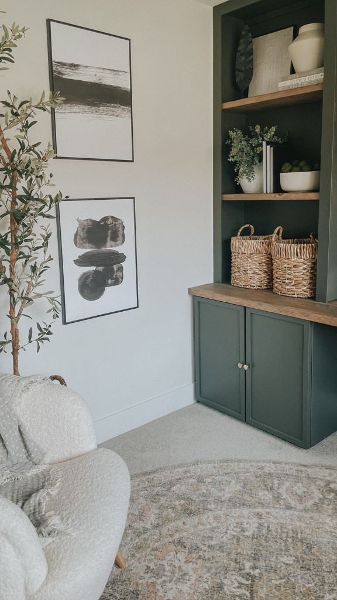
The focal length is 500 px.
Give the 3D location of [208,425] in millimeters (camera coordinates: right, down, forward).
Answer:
(238, 741, 2965)

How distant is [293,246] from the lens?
2.72 meters

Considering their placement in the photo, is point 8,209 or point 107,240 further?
point 107,240

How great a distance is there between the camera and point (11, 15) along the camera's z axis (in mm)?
2145

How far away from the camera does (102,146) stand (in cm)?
254

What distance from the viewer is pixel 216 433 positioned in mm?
2857

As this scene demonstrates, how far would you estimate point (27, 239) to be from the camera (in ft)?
6.95

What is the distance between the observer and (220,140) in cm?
308

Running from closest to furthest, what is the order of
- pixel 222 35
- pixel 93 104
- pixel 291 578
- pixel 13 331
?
pixel 291 578 < pixel 13 331 < pixel 93 104 < pixel 222 35

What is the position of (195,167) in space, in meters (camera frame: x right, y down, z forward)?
(0.16, -0.81, 3.04)

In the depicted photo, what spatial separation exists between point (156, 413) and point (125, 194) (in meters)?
1.32

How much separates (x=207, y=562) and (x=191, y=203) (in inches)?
77.8

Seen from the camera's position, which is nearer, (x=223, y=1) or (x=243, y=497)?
(x=243, y=497)

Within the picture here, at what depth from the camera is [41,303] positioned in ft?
7.91

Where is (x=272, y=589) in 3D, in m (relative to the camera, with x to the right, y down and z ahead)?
(0.36, 1.00, 1.72)

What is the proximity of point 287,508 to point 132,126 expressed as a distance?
6.61ft

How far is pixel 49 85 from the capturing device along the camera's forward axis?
91.0 inches

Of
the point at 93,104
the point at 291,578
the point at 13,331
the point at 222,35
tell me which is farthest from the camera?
the point at 222,35

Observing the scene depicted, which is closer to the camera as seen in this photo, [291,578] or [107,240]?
[291,578]

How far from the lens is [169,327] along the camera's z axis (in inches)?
121

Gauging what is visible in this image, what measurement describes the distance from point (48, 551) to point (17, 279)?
1.14 m

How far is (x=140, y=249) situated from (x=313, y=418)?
1307mm

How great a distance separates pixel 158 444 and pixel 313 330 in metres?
1.04
